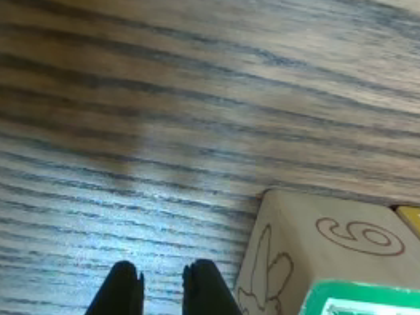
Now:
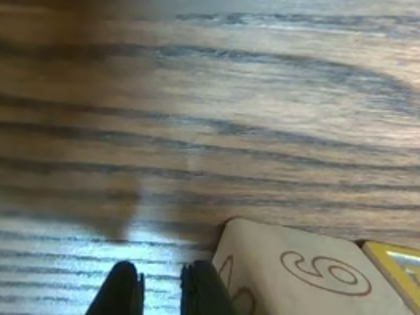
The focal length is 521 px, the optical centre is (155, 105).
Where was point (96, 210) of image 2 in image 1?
[136, 126]
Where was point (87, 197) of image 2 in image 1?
[129, 115]
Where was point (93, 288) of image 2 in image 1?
[125, 207]
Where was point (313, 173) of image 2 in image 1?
[349, 113]
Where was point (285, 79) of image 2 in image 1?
[333, 15]
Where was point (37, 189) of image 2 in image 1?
[83, 102]
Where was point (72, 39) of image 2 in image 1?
out of view
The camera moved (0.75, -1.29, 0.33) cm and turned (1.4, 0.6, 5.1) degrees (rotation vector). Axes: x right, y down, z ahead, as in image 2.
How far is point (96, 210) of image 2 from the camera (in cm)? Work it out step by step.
Match in image 1: (136, 126)
Lens distortion: small
With the camera's turn undone = (136, 126) rotated by (-1.4, -0.6, -5.1) degrees = (133, 141)
Disparity in y = 141 − 210 = -69 px
Pixels from centre = 141 − 105 = 36 px
Depth = (focal length × move down − pixels from centre × move ahead) ÷ disparity = (521 × (-1.29) − 36 × 0.33) ÷ (-69) = (-672.09 − 11.88) ÷ (-69) = -683.97 ÷ (-69) = 9.9 cm
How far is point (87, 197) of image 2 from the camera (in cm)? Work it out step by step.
Match in image 1: (129, 115)
Lens distortion: small
With the camera's turn undone = (129, 115) rotated by (-1.4, -0.6, -5.1) degrees = (125, 130)
Disparity in y = 130 − 197 = -67 px
Pixels from centre = 130 − 105 = 25 px
Depth = (focal length × move down − pixels from centre × move ahead) ÷ disparity = (521 × (-1.29) − 25 × 0.33) ÷ (-67) = (-672.09 − 8.25) ÷ (-67) = -680.34 ÷ (-67) = 10.2 cm
